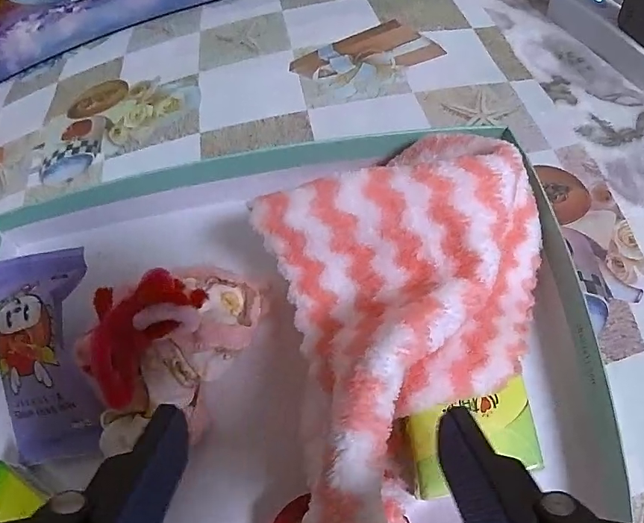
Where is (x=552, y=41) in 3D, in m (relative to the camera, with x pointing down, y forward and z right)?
(-0.167, 0.285, 0.173)

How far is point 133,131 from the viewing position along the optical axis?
0.903 feet

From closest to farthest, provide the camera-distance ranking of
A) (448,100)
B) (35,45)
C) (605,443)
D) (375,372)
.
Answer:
(375,372)
(605,443)
(448,100)
(35,45)

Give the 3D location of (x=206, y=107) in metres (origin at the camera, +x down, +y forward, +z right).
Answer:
(-0.100, 0.276, -0.073)

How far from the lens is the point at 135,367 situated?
15.5cm

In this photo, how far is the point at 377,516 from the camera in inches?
4.23

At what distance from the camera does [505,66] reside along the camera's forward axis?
27.1 centimetres

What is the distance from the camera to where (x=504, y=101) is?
10.05 inches

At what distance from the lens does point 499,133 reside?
20.5cm

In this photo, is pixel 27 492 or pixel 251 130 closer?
pixel 27 492

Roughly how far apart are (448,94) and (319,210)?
15.8cm

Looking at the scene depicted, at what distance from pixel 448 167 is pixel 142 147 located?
19.8cm

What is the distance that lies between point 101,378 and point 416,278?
0.377 ft

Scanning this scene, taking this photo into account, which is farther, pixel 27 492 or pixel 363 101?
pixel 363 101

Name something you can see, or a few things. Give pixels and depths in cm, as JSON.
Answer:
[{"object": "teal-rimmed tray", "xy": [583, 365], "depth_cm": 15.6}, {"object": "striped fleece cloth", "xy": [420, 280], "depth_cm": 14.8}]

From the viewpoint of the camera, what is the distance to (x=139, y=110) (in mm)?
285

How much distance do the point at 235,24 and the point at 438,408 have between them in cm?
31.4

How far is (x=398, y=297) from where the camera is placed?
145 mm
